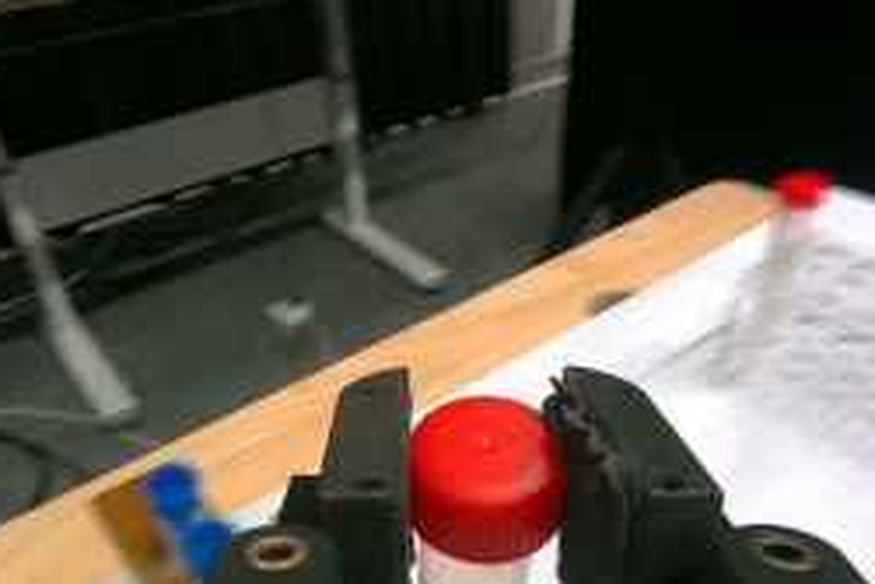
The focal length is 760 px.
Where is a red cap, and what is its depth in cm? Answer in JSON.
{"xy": [488, 459], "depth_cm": 9.0}
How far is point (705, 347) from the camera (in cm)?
47.6
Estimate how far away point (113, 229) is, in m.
1.974
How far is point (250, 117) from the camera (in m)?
1.652
